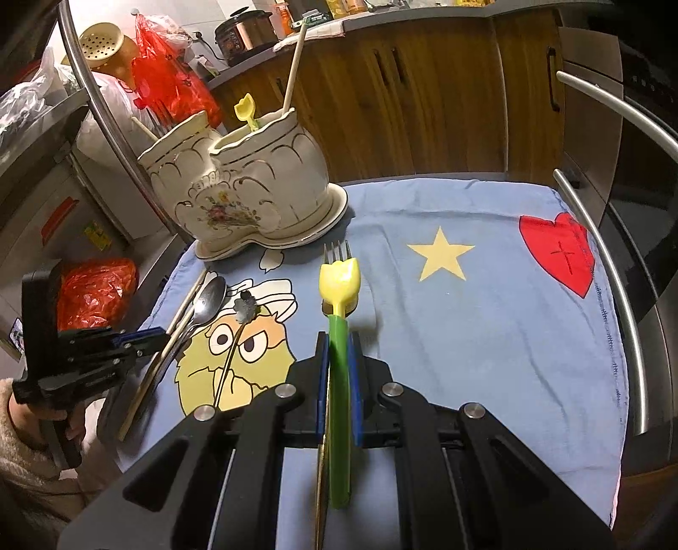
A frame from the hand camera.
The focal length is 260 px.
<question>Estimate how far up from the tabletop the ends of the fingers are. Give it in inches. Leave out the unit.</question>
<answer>1.2</answer>
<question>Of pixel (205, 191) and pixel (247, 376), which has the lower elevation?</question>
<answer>pixel (247, 376)</answer>
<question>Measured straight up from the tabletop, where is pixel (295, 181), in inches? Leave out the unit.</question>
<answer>2.7</answer>
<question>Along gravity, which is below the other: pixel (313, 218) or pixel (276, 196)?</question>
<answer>pixel (313, 218)</answer>
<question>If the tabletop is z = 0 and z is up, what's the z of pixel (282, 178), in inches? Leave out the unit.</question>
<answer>3.0</answer>
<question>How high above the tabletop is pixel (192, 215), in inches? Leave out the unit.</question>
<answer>3.0</answer>
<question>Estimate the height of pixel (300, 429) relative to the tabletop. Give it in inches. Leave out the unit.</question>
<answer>3.0</answer>
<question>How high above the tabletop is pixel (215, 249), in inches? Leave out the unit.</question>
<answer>0.9</answer>
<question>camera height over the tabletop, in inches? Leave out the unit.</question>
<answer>5.8</answer>
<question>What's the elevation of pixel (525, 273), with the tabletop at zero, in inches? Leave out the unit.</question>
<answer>0.0</answer>
